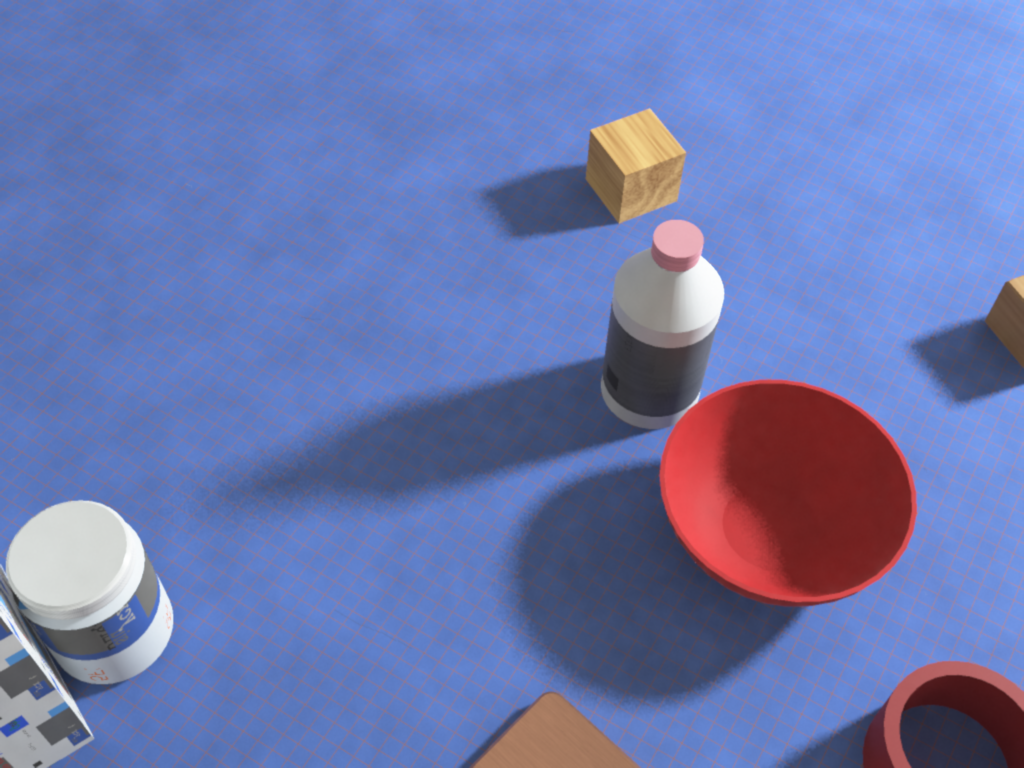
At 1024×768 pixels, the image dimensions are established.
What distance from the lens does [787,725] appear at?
2.434ft

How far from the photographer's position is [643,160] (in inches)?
36.62

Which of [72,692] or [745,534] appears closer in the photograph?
[72,692]

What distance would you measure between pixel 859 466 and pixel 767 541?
0.253ft

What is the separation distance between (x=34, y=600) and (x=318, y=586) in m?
0.180

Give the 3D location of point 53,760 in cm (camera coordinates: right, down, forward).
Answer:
(-26.2, 21.5, 71.8)

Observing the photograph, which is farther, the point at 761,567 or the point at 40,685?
the point at 761,567

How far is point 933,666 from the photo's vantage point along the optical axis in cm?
71.4

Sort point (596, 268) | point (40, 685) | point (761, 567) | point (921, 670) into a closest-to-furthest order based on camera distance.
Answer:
point (40, 685)
point (921, 670)
point (761, 567)
point (596, 268)

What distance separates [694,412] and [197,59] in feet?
1.799

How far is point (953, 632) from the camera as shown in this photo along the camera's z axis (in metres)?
0.777

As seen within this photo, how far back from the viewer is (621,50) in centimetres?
107.7

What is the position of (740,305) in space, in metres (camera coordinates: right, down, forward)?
(0.168, -0.058, 0.921)

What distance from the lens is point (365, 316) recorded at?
0.909 meters

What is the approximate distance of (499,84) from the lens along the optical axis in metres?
1.051

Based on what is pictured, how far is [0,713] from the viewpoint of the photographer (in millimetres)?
648

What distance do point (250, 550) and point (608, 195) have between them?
0.383 metres
